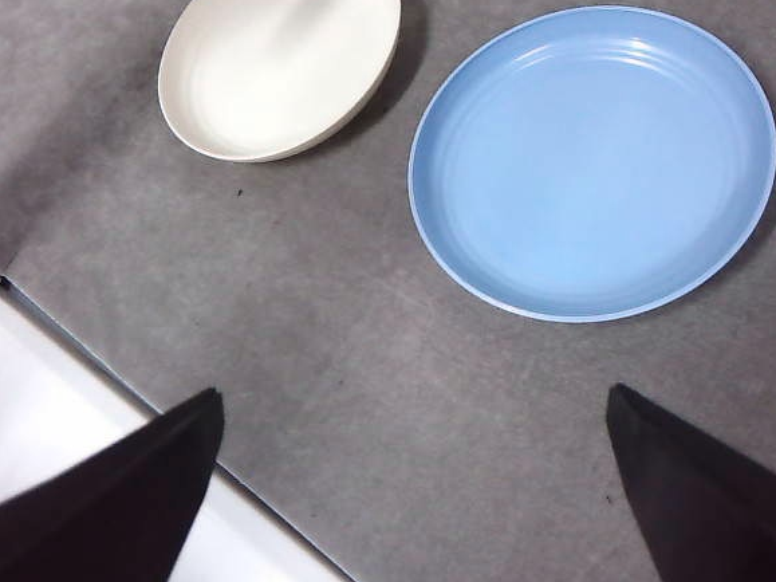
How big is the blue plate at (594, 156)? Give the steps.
Actual size ≈ 19.8 cm
Edge pixels: (410, 164), (775, 164)
Size in pixels = 775 - 410 = 365 px
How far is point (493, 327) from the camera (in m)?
0.35
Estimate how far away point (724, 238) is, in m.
0.31
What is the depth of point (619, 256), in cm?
33.6
